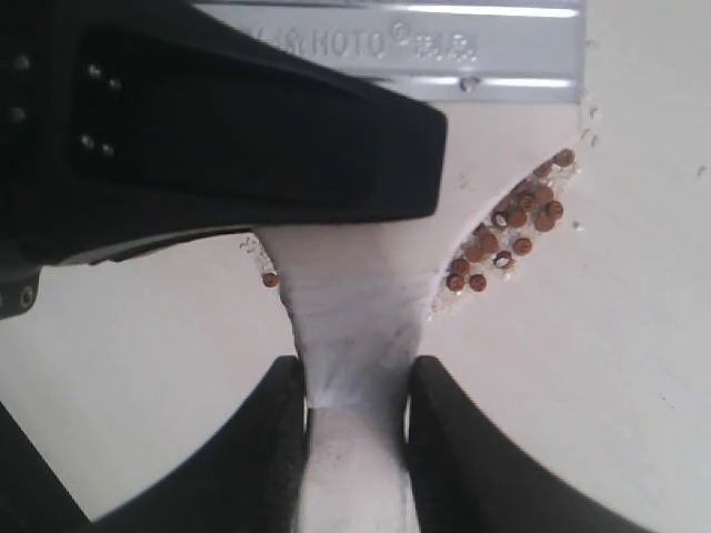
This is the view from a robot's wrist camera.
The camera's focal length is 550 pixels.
How far is the spot at <407, 157> from me, looking through this camera, in cm? Tell me briefly.
Looks like 9.0 centimeters.
Find the depth of the spot at <616, 434>. In cm, please. Tell me briefly.
24.4 centimeters.
Please report the distance between the lens and the spot at <680, 100>. In cm, please. Tell me briefly.
21.7 centimeters, roughly.
